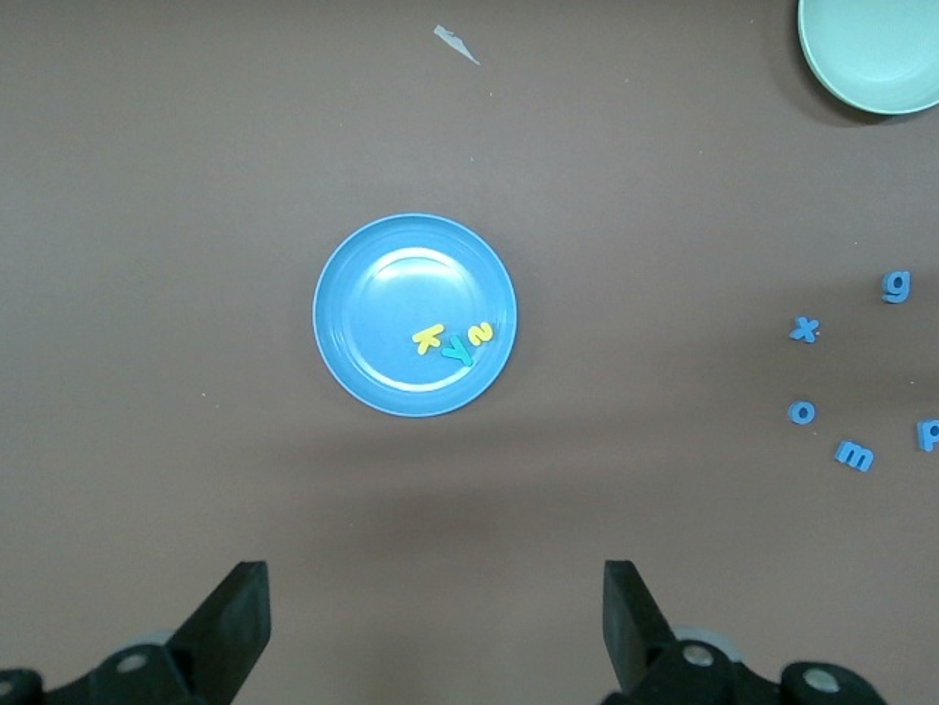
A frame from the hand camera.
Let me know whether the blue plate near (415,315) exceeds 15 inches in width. No
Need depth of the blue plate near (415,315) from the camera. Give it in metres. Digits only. 0.572
